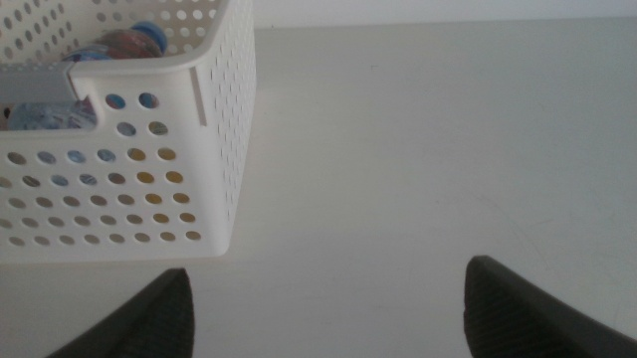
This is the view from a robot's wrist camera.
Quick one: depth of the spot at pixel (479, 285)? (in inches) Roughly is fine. about 4 in
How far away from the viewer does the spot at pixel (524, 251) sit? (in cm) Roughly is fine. about 28 cm
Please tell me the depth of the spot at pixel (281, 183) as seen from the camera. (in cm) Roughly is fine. about 34 cm
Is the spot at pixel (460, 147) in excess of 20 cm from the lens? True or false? true
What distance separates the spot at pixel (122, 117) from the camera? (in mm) about 217 mm
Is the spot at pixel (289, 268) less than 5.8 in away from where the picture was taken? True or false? false
